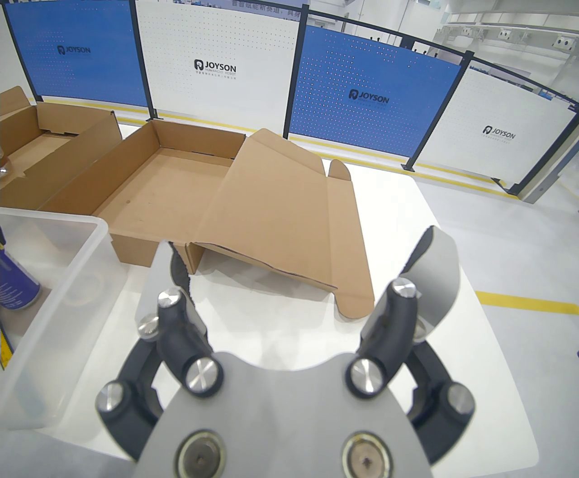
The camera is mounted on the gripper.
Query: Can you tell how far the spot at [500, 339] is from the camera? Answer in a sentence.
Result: Its depth is about 114cm.
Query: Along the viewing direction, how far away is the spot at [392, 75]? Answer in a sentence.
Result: The depth is 189cm.
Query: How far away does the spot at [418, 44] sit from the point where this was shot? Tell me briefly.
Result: 182cm or so.
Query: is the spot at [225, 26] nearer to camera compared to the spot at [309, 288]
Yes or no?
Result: No
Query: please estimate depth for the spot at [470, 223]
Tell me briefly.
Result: About 186cm.
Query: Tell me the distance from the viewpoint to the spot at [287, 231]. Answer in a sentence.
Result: That's 33cm.
